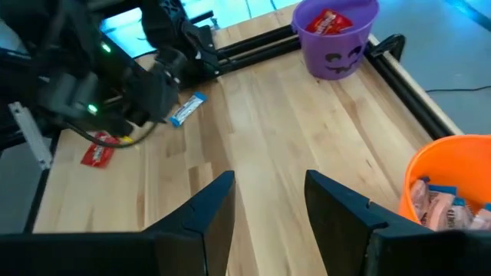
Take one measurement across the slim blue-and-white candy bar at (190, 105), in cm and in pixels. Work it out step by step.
Actual span ≈ 9.4 cm
Endpoints: (172, 124), (202, 93)
Span in the image = √((202 - 172)² + (124 - 93)²) = 43 px
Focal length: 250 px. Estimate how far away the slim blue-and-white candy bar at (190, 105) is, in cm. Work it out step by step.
Depth = focal length · actual span / span in the image = 250 · 9.4 / 43 = 54.7 cm
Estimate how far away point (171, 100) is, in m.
0.381
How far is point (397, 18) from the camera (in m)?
1.837
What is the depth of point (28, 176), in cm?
54.7
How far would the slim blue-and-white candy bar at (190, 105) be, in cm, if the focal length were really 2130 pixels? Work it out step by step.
Depth = focal length · actual span / span in the image = 2130 · 9.4 / 43 = 465.6 cm
